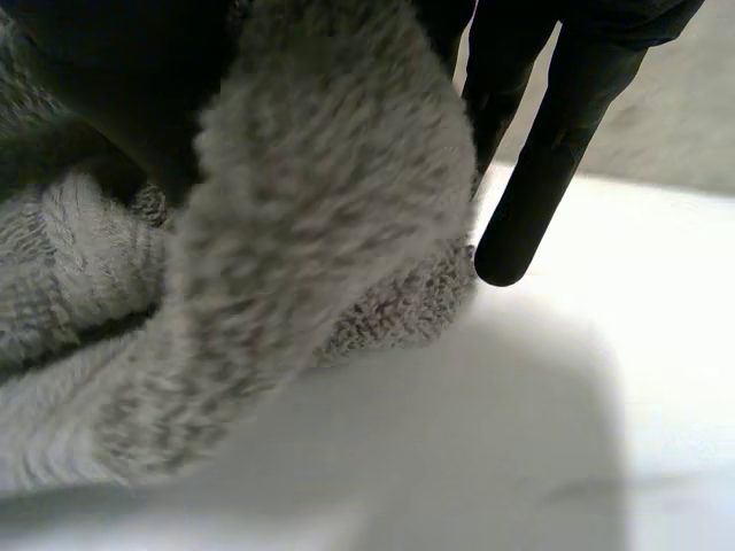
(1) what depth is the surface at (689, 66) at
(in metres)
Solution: Approx. 0.468 m.
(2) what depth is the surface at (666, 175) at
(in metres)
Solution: Approx. 0.509 m.
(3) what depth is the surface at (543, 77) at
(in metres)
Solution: Approx. 0.532 m.
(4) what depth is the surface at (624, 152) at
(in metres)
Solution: Approx. 0.522 m.
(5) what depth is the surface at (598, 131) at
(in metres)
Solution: Approx. 0.528 m.
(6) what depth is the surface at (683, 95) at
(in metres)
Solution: Approx. 0.479 m.
